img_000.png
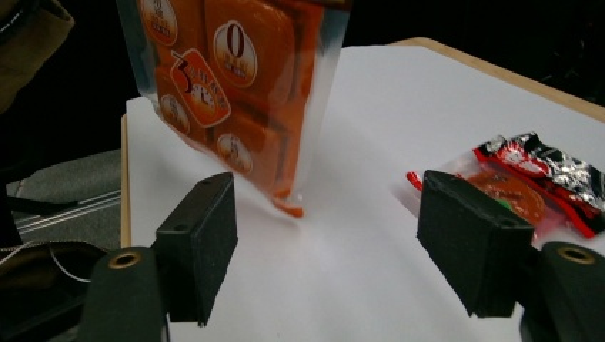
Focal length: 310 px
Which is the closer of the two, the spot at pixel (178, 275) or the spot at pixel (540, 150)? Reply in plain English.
The spot at pixel (178, 275) sits closer.

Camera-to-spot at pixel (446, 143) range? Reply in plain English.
0.343 m or so.

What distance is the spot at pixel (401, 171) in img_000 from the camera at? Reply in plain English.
Maybe 0.313 m.

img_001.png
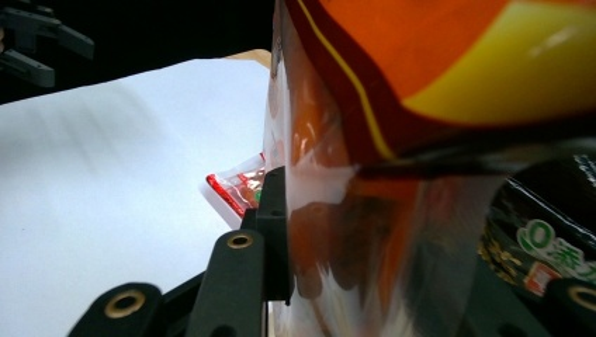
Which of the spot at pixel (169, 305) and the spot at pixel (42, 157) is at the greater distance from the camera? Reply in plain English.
The spot at pixel (42, 157) sits farther back.

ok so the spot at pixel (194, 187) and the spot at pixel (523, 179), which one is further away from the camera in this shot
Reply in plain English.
The spot at pixel (194, 187), it's more distant.

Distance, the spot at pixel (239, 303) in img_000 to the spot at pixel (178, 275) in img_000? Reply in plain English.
Estimated: 0.168 m.

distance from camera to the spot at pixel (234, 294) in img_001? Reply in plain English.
Depth: 0.060 m.

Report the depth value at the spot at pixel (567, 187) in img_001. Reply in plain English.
0.135 m from the camera.

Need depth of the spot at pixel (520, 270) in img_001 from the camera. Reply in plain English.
About 0.155 m from the camera.

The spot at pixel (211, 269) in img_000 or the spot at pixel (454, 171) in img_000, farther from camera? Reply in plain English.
The spot at pixel (454, 171) in img_000 is further.

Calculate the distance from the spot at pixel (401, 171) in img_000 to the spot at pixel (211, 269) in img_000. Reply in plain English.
Approximately 0.267 m.

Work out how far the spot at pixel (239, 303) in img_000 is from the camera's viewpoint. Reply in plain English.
The depth is 0.221 m.

